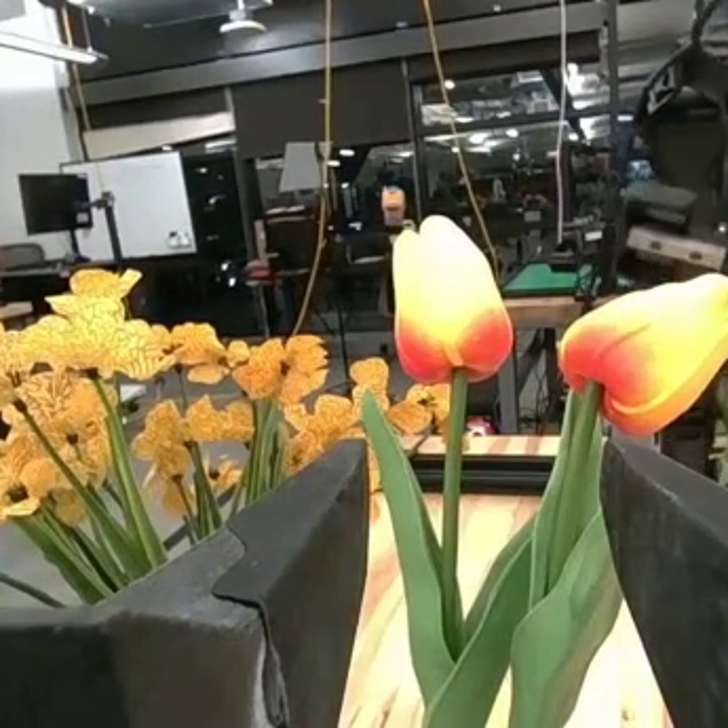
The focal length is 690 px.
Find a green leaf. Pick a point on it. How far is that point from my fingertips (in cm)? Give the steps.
Where the fingertips would meet: at (486, 474), depth ≈ 11.0 cm
Green leaf: at (564, 631), depth ≈ 16.8 cm
Ahead = object depth − fingertip depth = 16.8 − 11.0 = 5.8 cm
Right of the fingertips ≈ 2.5 cm
Down from the fingertips ≈ 4.9 cm
Distance = √(ahead² + right² + down²) = √(5.8² + 2.5² + 4.9²) = 8.0 cm
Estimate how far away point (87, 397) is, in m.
0.214
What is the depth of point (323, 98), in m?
4.824
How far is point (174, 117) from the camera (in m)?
5.045
